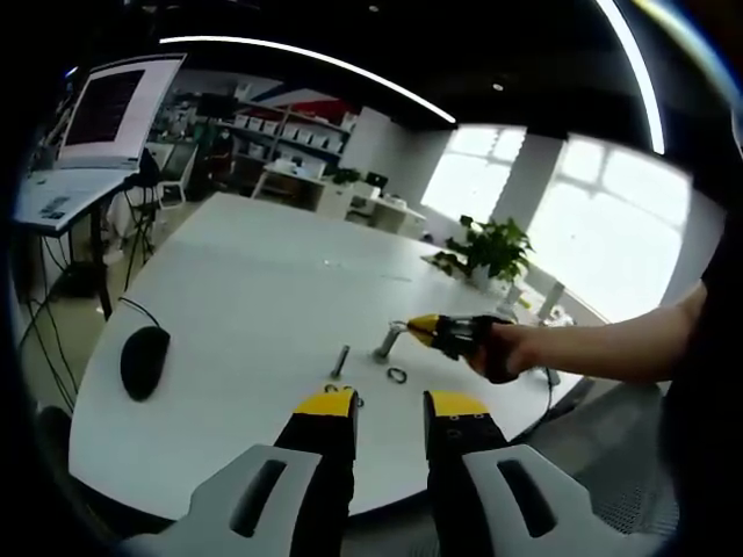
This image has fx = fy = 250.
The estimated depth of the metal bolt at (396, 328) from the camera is 381 mm.
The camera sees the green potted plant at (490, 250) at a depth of 1009 mm.
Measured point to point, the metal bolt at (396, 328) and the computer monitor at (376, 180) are 4102 mm apart.
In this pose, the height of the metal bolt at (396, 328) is 70 mm.
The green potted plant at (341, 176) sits 3375 mm from the camera.
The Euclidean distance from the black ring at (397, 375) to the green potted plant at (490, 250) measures 820 mm.
